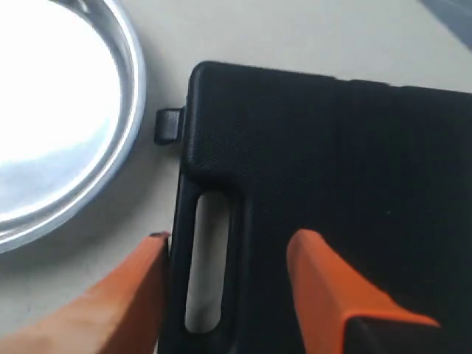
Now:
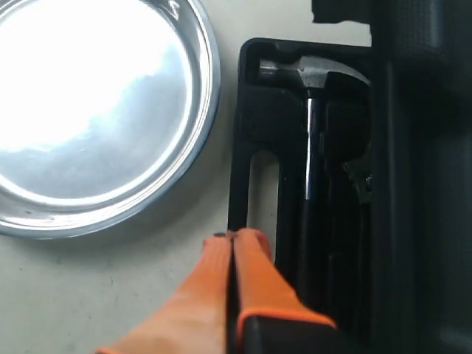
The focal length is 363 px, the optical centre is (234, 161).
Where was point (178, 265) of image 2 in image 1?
hidden
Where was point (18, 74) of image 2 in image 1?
out of view
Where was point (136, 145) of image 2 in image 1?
[59, 157]
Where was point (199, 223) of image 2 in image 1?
[129, 240]
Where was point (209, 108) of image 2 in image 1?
[135, 115]
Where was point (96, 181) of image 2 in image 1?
[13, 197]
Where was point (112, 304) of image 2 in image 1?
hidden
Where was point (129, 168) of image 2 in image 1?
[50, 182]
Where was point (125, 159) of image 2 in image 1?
[46, 172]
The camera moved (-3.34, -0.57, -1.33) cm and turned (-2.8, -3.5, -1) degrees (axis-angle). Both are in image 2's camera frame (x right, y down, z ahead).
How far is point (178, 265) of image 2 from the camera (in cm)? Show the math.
In image 1: hidden, so can't triangulate
Depth by eye: about 27.9 cm
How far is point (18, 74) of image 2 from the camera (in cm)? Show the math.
In image 1: out of view, so can't triangulate
Depth by eye: about 28.8 cm
